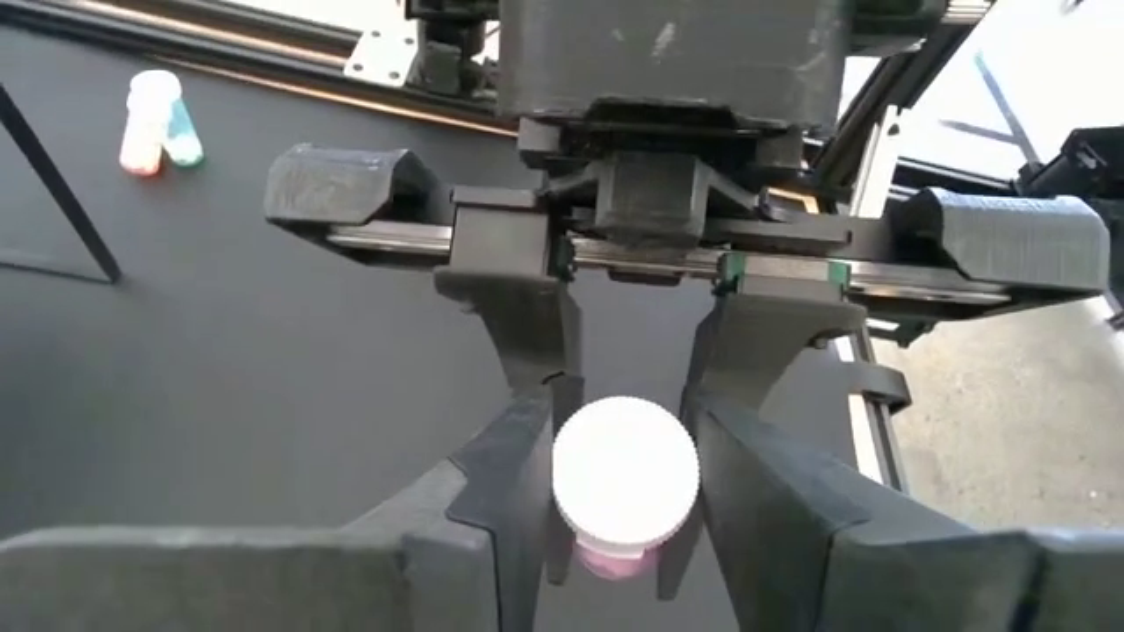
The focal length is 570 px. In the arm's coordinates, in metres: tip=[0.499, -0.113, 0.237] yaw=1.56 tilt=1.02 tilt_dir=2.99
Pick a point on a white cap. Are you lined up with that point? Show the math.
White cap: pixel (626, 457)
Where the gripper would land if lowered straight down: (619, 420)
Gap right in the image ≈ 0.000 m
Gap up in the image ≈ -0.010 m
Image right, in the arm's axes = (cos(yaw), sin(yaw)) = (cos(1.56), sin(1.56)) = (0.011, 1.000)
Image up, in the arm's axes = (-sin(yaw), cos(yaw)) = (-1.000, 0.011)
Move = gap right × image right + gap up × image up = 0.000 × (0.011, 1.000) + (-0.010) × (-1.000, 0.011) = (0.010, 0.000) m
Target = tip + move = (0.499, -0.113) + (0.010, 0.000) = (0.509, -0.113) m
Length of the move = √(0.010² + 0.000²) = 0.010 m
Lined up (within 0.02 m)? 0.010 < 0.02, so yes
